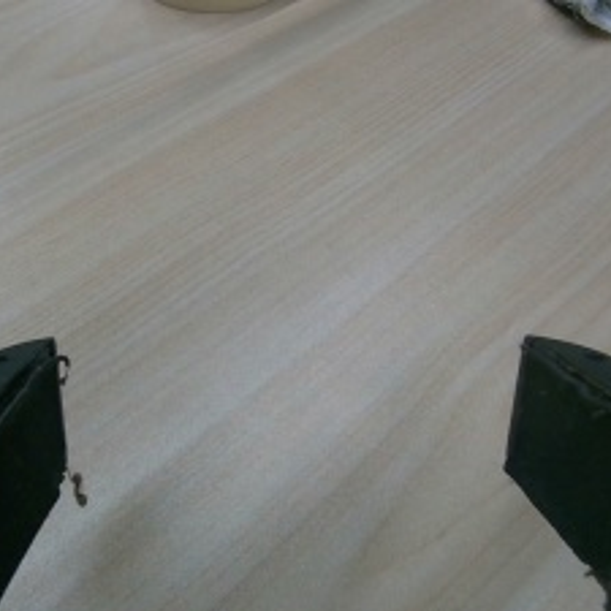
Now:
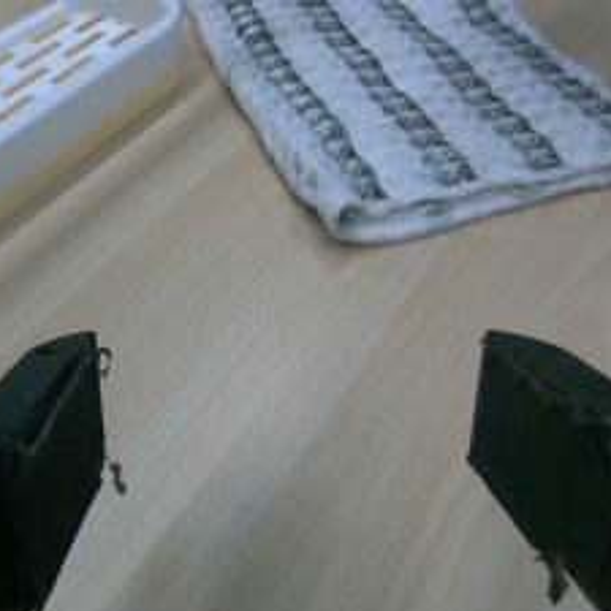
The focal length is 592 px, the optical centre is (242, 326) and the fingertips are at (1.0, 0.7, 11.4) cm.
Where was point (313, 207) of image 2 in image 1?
[566, 5]
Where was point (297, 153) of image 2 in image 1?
out of view
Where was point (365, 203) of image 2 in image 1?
out of view
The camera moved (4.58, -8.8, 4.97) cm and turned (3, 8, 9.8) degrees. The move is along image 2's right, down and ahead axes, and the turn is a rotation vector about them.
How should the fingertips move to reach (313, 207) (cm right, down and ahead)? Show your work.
Match in image 1: (566, 5)
Lens distortion: small
With the camera's turn undone = (566, 5) rotated by (-3, -8, -9.8) degrees = (408, 21)
Disparity in y = 21 - 207 = -186 px
Pixels from centre = 21 - 326 = -305 px
Depth = (focal length * move down - pixels from centre * move ahead) / disparity = (592 * (-8.8) - (-305) * 4.97) / (-186) = (-5209.6 - (-1515.85)) / (-186) = -3693.75 / (-186) = 19.9 cm
Right of the camera = (x - centre x) * depth / focal length = (313 - 242) * 19.9 / 592 = 2.4 cm
Down from the camera = (y - centre y) * depth / focal length = (207 - 326) * 19.9 / 592 = -4.0 cm
From the fingertips = (right, down, depth) - fingertips = (2.4, -4.0, 19.9) - (1.0, 0.7, 11.4) = (1.4, -4.7, 8.5) cm
Between the fingers? no
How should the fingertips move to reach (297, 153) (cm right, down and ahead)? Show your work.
Match in image 1: out of view, so can't triangulate
Estimated depth ~ 20.2 cm
Right of the camera = (x - centre x) * depth / focal length = (297 - 242) * 20.2 / 592 = 1.9 cm
Down from the camera = (y - centre y) * depth / focal length = (153 - 326) * 20.2 / 592 = -5.9 cm
From the fingertips = (right, down, depth) - fingertips = (1.9, -5.9, 20.2) - (1.0, 0.7, 11.4) = (0.9, -6.6, 8.8) cm
Between the fingers? no
